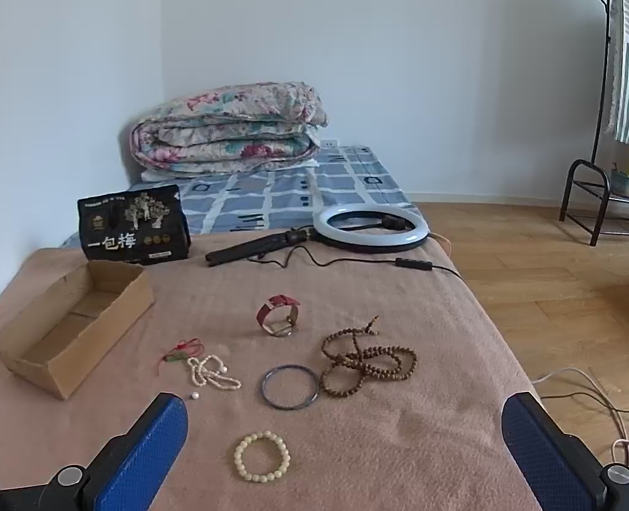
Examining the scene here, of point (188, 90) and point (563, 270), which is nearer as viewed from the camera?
point (563, 270)

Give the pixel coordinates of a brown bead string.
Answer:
(368, 363)

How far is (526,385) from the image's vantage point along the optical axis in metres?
0.404

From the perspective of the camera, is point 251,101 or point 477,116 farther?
point 477,116

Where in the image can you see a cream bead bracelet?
[262, 457]

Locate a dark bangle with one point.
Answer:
(290, 386)

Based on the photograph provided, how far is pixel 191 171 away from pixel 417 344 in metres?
1.135

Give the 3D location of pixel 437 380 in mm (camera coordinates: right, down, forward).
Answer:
(150, 151, 422)

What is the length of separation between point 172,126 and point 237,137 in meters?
0.248

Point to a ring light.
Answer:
(372, 228)

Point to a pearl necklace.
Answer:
(213, 373)

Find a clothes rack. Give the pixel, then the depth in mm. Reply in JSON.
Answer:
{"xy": [607, 34], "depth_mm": 1130}

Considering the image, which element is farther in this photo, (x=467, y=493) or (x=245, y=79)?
(x=245, y=79)

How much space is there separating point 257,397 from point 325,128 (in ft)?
5.147

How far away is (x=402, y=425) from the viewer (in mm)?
365

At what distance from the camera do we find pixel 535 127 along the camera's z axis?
1.731m

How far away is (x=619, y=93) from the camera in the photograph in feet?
4.046

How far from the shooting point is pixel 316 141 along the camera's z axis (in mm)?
1338

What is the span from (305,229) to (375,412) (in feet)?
1.579

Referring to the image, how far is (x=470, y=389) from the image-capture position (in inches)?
15.79

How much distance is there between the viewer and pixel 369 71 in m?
1.642

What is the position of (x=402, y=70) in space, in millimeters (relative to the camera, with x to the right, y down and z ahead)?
(410, -914, 1638)

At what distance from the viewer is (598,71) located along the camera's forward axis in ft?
4.996
